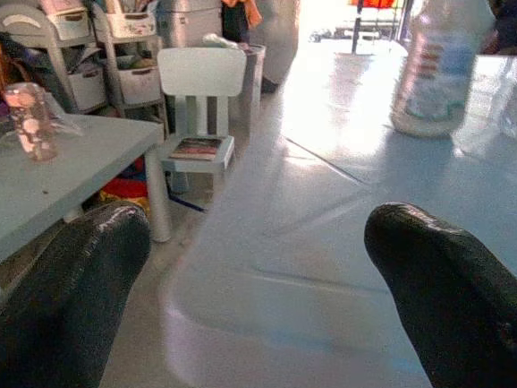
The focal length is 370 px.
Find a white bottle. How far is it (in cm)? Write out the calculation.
Location: (454, 21)
Edge pixels: (411, 48), (472, 68)
Span in the image = √((472 - 411)² + (68 - 48)²) = 64 px
Real span ≈ 4.8 cm
Depth = focal length × real span / span in the image = 370 × 4.8 / 64 = 27.8 cm
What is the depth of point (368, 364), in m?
0.125
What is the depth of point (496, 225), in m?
0.199
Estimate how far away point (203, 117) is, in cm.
142.3
